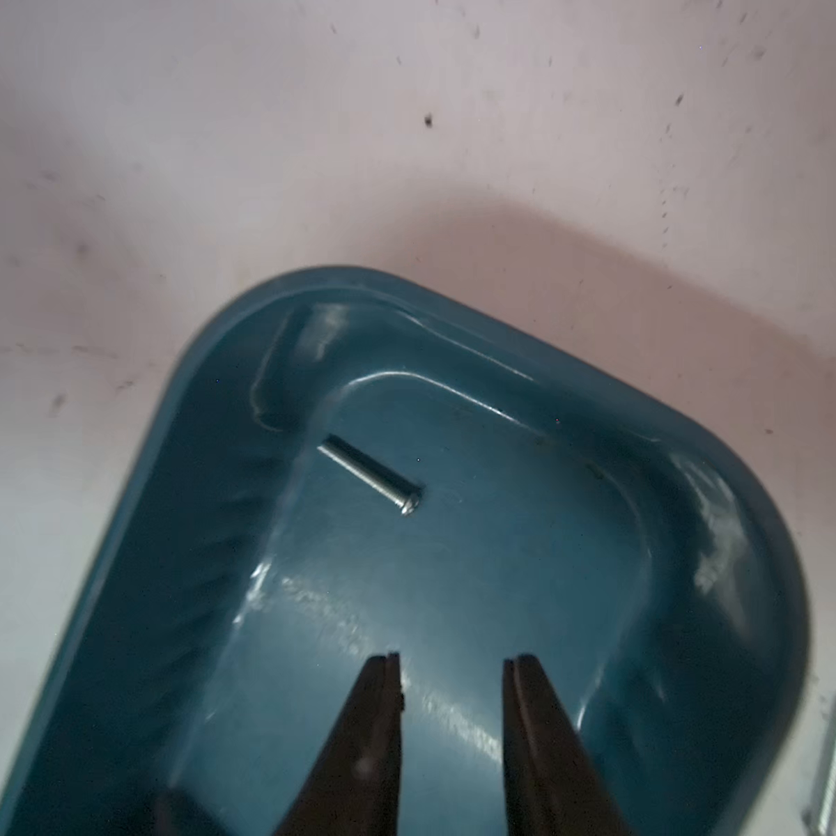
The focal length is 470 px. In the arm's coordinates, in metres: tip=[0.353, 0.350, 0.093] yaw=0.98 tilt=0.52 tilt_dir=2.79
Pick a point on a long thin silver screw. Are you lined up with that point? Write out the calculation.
Long thin silver screw: pixel (388, 483)
Going straight down, the gripper lands at: (497, 575)
Error right in the image ≈ -0.040 m
Error up in the image ≈ 0.031 m
Image right, in the arm's axes = (cos(yaw), sin(yaw)) = (cos(0.98), sin(0.98)) = (0.557, 0.830)
Image up, in the arm's axes = (-sin(yaw), cos(yaw)) = (-0.830, 0.557)
Move = error right · image right + error up · image up = -0.040 · (0.557, 0.830) + 0.031 · (-0.830, 0.557) = (-0.048, -0.016) m
New position = tip + move = (0.353, 0.350) + (-0.048, -0.016) = (0.305, 0.334) m
Length of the move = √((-0.048)² + (-0.016)²) = 0.051 m
Lined up (within 0.02 m)? 0.051 ≥ 0.02, so no
